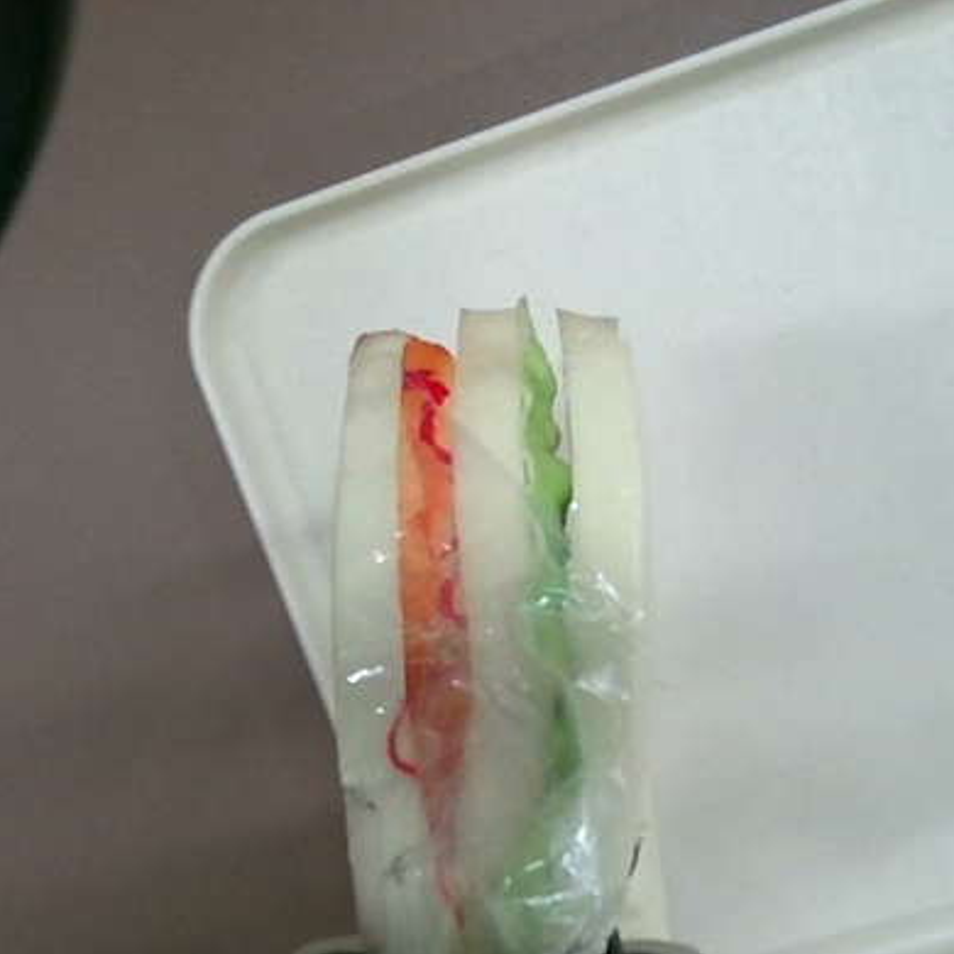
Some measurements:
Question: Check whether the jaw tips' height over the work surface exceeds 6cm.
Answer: Yes

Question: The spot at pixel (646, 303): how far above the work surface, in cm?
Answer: 0.0

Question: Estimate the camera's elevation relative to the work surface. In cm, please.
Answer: 26.7

